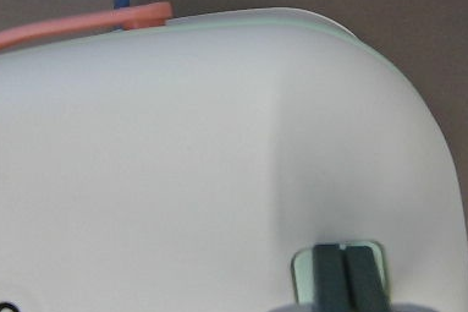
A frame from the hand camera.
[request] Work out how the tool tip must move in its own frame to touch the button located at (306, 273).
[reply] 0.010 m left, 0.004 m up and 0.004 m back
